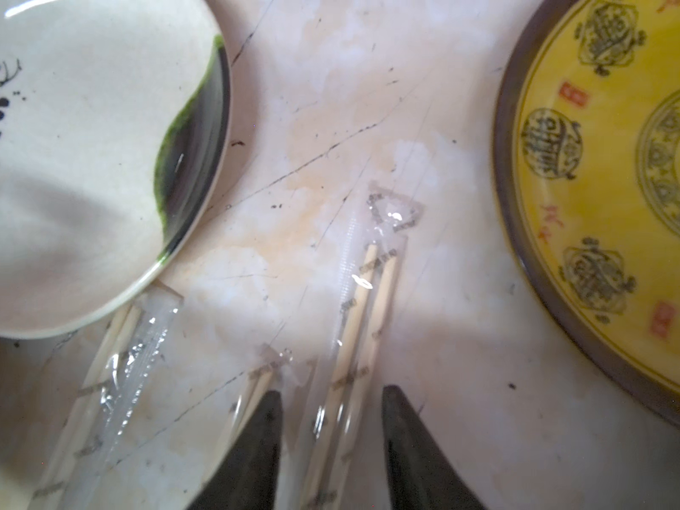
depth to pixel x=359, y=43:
12 centimeters
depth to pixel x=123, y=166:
12 centimeters
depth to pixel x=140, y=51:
12 centimeters
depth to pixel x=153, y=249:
11 centimeters
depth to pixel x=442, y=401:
10 centimeters
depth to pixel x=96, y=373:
11 centimeters
